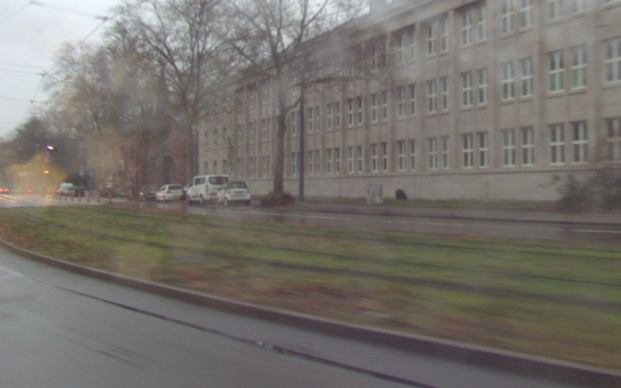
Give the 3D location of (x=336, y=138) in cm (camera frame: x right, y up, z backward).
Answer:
(209, 424, -4968)

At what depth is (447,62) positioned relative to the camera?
123 feet

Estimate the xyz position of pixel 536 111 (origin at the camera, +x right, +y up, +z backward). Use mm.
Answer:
(11295, 3980, -30828)

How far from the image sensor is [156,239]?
15185 millimetres

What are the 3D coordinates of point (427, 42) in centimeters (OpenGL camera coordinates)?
(745, 929, -3932)

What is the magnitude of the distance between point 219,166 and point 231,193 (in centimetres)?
3299

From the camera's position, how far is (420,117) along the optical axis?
129ft

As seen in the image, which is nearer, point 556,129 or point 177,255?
point 177,255

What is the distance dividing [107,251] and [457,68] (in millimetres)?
28228

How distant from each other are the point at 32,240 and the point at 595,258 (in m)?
12.5

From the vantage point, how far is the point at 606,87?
27.5m

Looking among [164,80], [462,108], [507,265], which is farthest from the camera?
[164,80]

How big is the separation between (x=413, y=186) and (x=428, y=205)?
7623mm

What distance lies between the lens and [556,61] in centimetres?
3015

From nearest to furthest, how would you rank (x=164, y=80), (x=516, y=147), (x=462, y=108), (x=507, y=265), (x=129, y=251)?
(x=507, y=265), (x=129, y=251), (x=516, y=147), (x=462, y=108), (x=164, y=80)

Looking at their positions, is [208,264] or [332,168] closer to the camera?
[208,264]

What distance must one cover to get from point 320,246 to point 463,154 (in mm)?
25035

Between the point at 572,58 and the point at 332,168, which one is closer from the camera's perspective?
the point at 572,58

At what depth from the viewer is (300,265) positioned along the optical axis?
985 cm

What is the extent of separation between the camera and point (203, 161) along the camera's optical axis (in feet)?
257

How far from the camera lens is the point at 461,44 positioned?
36.5 meters

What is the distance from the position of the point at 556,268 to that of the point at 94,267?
7.18 m

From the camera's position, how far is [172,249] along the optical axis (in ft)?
42.3
